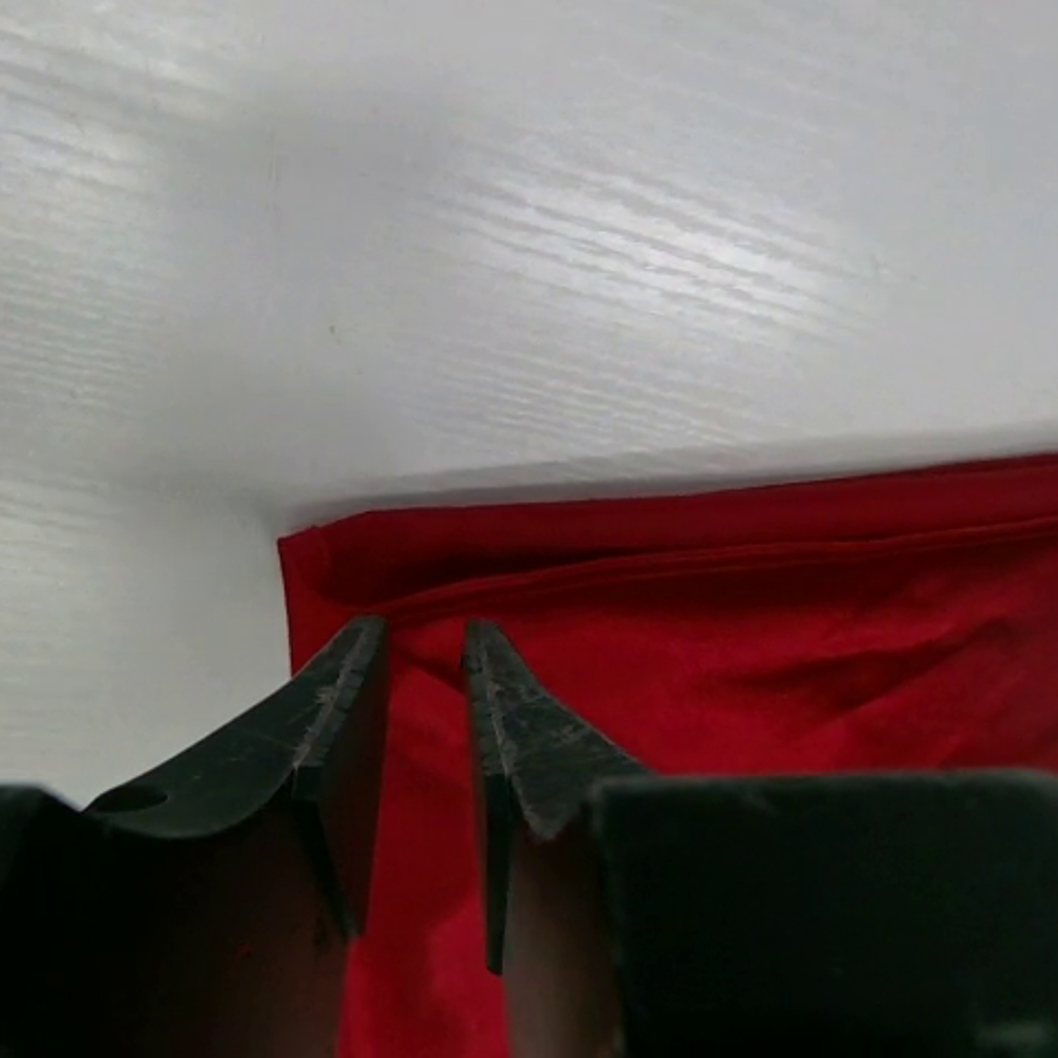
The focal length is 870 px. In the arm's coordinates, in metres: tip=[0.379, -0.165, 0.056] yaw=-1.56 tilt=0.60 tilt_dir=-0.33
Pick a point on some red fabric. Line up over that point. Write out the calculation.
Red fabric: pixel (953, 616)
Where the gripper would land: (389, 557)
Gap right in the image ~ 0.148 m
Gap up in the image ~ -0.029 m
Image right, in the arm's axes = (cos(yaw), sin(yaw)) = (cos(-1.56), sin(-1.56)) = (0.011, -1.000)
Image up, in the arm's axes = (-sin(yaw), cos(yaw)) = (1.000, 0.011)
Move = gap right * image right + gap up * image up = 0.148 * (0.011, -1.000) + (-0.029) * (1.000, 0.011) = (-0.027, -0.148) m
Goal = tip + move = (0.379, -0.165) + (-0.027, -0.148) = (0.352, -0.313) m
Length of the move = sqrt((-0.027)**2 + (-0.148)**2) = 0.150 m
Lined up before moving (within 0.02 m)? 0.150 >= 0.02, so no
